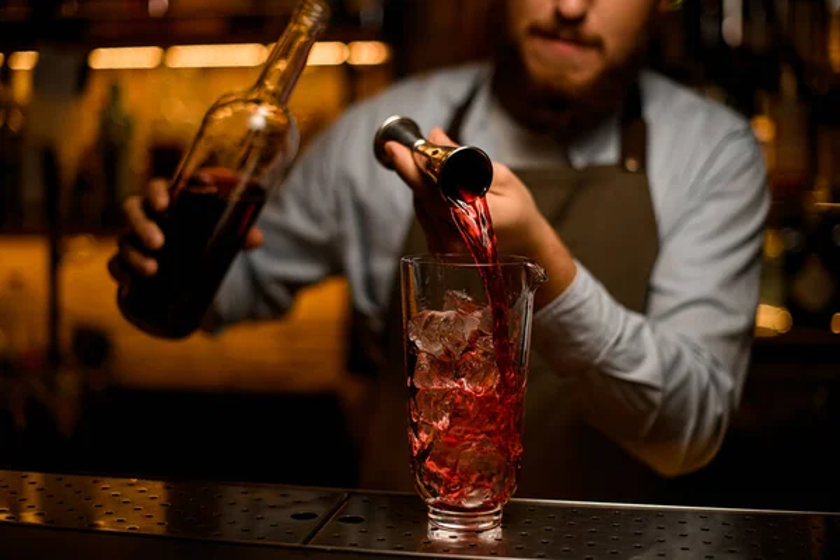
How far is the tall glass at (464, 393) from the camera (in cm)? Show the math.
Endpoints: (471, 257), (471, 532)
Real size ~ 24.3 cm
Apparent size = 532 - 257 = 275 px
Focal length ~ 1060 px
Depth = focal length * real size / apparent size = 1060 * 24.3 / 275 = 93.7 cm
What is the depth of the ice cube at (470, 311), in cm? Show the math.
Endpoints: (444, 299), (492, 326)
Real size ~ 4.9 cm
Apparent size = sqrt((492 - 444)**2 + (326 - 299)**2) = 55 px
Depth = focal length * real size / apparent size = 1060 * 4.9 / 55 = 94.4 cm
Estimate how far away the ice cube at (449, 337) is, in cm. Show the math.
Endpoints: (407, 327), (480, 327)
Real size ~ 6.4 cm
Apparent size = 480 - 407 = 73 px
Depth = focal length * real size / apparent size = 1060 * 6.4 / 73 = 92.9 cm
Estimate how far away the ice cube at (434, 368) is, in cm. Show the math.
Endpoints: (409, 375), (455, 375)
Real size ~ 4.1 cm
Apparent size = 455 - 409 = 46 px
Depth = focal length * real size / apparent size = 1060 * 4.1 / 46 = 94.5 cm
